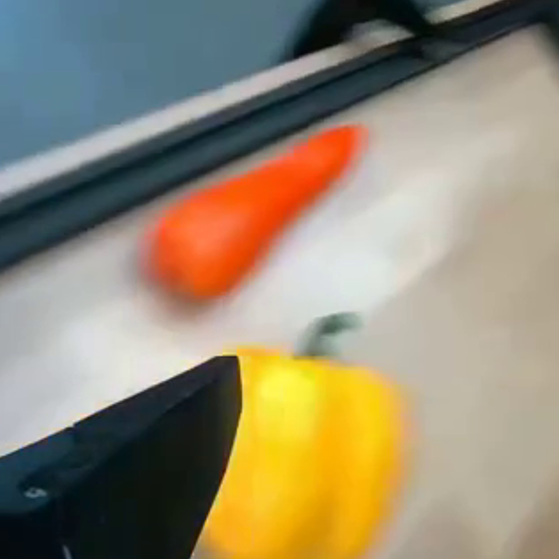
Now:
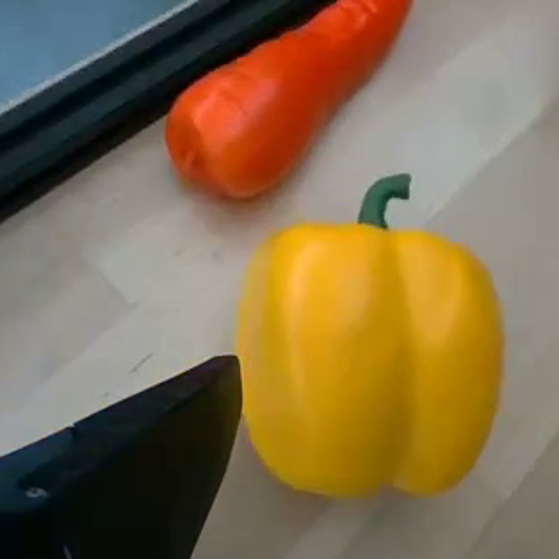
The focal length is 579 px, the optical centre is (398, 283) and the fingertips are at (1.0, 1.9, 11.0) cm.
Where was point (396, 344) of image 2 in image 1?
[330, 459]
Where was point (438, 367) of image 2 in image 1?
[358, 479]
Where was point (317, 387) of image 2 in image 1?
[268, 485]
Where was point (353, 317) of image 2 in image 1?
[303, 435]
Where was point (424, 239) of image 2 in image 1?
[361, 380]
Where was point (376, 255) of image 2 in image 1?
[324, 388]
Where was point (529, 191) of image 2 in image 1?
[424, 320]
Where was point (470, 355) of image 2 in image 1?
[382, 472]
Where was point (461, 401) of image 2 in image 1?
[372, 509]
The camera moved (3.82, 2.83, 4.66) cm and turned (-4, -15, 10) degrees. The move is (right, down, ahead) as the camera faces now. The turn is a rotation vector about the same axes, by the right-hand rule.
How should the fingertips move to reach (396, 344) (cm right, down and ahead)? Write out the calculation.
Match in image 1: (330, 459)
Lens distortion: small
Without the rotation = (330, 459) rotated by (4, 15, -10) degrees = (510, 413)
Disparity in x = 510 - 396 = 114 px
Pixels from centre = 510 - 398 = 112 px
Depth = (focal length * move right - pixels from centre * move ahead) / disparity = (579 * 3.82 - 112 * 4.66) / 114 = (2211.78 - 521.92) / 114 = 1689.86 / 114 = 14.8 cm
Right of the camera = (x - centre x) * depth / focal length = (396 - 398) * 14.8 / 579 = -0.1 cm
Down from the camera = (y - centre y) * depth / focal length = (344 - 283) * 14.8 / 579 = 1.6 cm
From the fingertips = (right, down, depth) - fingertips = (-0.1, 1.6, 14.8) - (1.0, 1.9, 11.0) = (-1.1, -0.3, 3.8) cm
Between the fingers? no
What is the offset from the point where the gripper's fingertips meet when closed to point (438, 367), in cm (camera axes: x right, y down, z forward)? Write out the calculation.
Match in image 1: (358, 479)
Lens distortion: small
Without the rotation = (358, 479) rotated by (4, 15, -10) degrees = (541, 430)
Disparity in x = 541 - 438 = 103 px
Pixels from centre = 541 - 398 = 143 px
Depth = (focal length * move right - pixels from centre * move ahead) / disparity = (579 * 3.82 - 143 * 4.66) / 103 = (2211.78 - 666.38) / 103 = 1545.4 / 103 = 15.0 cm
Right of the camera = (x - centre x) * depth / focal length = (438 - 398) * 15.0 / 579 = 1.0 cm
Down from the camera = (y - centre y) * depth / focal length = (367 - 283) * 15.0 / 579 = 2.2 cm
From the fingertips = (right, down, depth) - fingertips = (1.0, 2.2, 15.0) - (1.0, 1.9, 11.0) = (0.0, 0.3, 4.0) cm
Between the fingers? no
